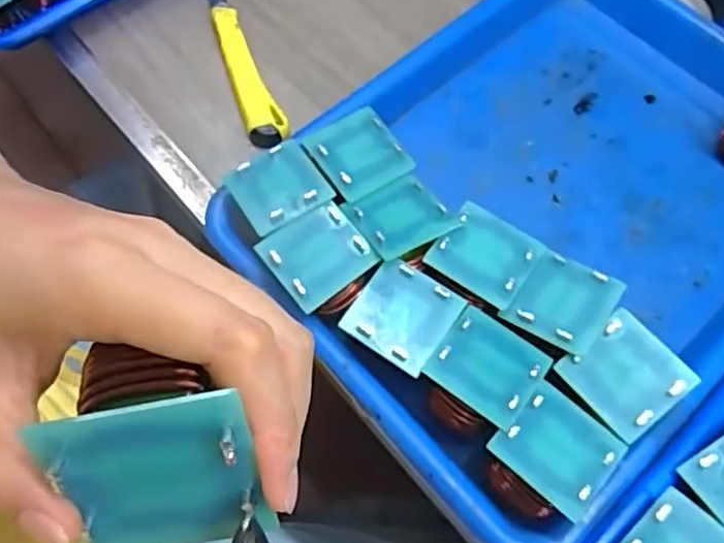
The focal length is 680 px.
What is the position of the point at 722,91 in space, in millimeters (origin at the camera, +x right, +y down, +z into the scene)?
(232, -117, 449)

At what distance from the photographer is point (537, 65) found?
0.462 m

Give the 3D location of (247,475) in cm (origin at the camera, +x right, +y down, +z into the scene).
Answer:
(-2.6, 4.6, 15.4)

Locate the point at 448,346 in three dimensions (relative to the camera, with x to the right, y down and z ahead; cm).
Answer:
(4.1, 3.5, 32.3)

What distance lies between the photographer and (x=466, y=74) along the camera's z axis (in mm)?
454

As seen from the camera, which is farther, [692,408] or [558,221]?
[558,221]

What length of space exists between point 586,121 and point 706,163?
0.078 metres

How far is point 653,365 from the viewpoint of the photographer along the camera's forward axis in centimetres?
32.2

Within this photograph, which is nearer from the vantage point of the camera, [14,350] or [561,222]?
[14,350]

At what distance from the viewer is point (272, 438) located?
0.149m

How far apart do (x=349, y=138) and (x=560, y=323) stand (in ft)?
0.477

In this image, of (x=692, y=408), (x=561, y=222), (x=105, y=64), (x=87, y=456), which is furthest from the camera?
(x=105, y=64)

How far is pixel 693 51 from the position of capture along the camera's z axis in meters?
0.461

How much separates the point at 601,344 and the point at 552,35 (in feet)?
0.806

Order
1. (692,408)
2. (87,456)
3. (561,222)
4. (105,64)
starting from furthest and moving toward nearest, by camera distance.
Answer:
(105,64) → (561,222) → (692,408) → (87,456)

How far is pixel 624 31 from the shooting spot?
47.6 centimetres

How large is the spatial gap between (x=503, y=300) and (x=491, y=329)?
0.016m

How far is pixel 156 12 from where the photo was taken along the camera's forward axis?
46.6 cm

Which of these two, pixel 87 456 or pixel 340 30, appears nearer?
pixel 87 456

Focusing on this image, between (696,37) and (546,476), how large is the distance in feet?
1.063

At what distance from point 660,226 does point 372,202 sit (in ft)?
0.586

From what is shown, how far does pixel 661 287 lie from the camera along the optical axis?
39.6 cm

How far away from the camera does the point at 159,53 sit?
45.1 centimetres
